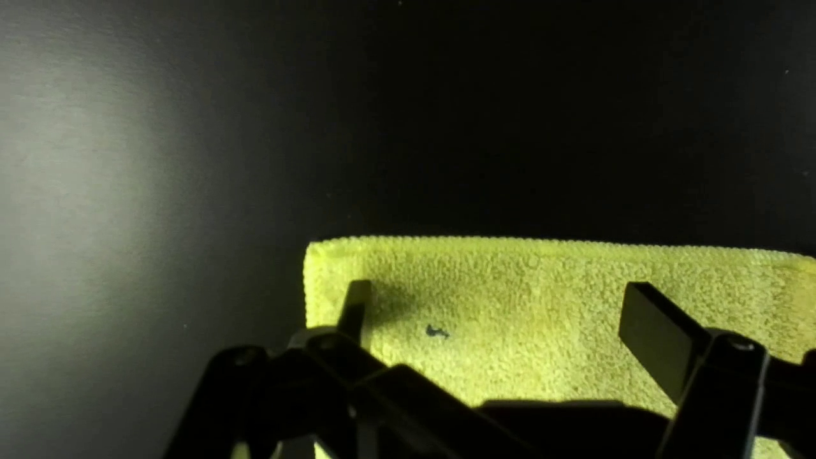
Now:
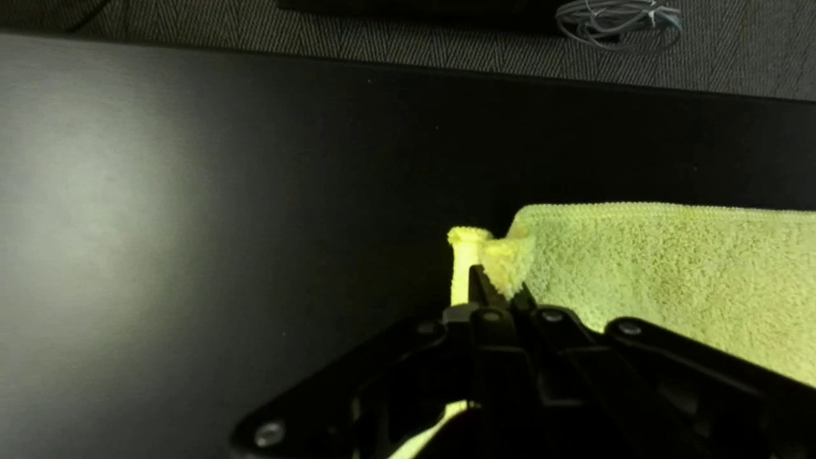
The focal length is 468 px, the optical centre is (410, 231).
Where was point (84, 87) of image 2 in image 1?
out of view
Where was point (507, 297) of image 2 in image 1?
on the gripper
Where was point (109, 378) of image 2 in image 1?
out of view
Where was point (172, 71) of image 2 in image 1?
out of view
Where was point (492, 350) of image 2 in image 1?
on the gripper
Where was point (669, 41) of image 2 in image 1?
out of view
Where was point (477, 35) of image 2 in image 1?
out of view
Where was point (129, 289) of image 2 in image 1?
out of view
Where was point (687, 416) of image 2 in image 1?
on the gripper
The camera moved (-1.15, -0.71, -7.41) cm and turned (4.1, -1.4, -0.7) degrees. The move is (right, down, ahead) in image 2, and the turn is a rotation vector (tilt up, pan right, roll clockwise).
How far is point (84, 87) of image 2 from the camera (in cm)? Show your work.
Match in image 1: out of view, so can't triangulate
Depth by eye ≈ 20.8 cm
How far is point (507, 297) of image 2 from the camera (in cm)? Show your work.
Match in image 1: it moves with the camera, so can't triangulate
Depth by eye ≈ 14.7 cm
